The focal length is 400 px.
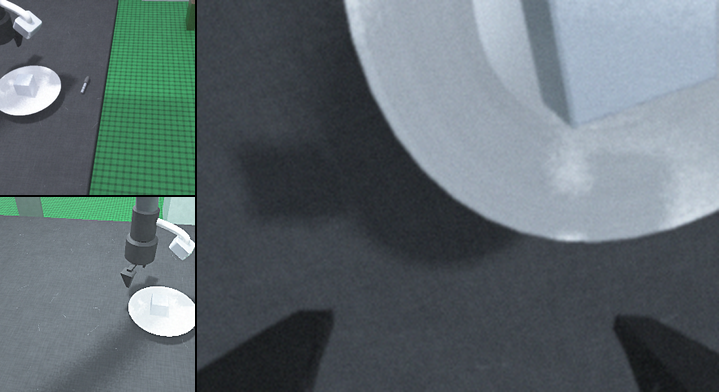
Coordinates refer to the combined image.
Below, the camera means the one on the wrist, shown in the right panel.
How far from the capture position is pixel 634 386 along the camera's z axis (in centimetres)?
20.0

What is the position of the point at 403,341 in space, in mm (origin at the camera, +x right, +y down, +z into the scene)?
(-26, 69, 180)

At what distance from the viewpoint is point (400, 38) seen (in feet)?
0.380

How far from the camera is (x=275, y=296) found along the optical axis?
16.6 centimetres

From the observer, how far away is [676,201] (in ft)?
0.449

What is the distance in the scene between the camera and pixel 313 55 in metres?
0.132

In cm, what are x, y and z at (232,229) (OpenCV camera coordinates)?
(-8.8, 1.4, 15.3)

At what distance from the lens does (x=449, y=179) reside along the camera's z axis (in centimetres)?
12.7

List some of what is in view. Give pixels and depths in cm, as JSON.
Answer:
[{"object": "plate", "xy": [668, 155], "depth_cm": 13.9}, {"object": "block", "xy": [626, 15], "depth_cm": 9.6}]

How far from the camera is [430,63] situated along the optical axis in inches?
4.82

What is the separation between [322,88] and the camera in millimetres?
136
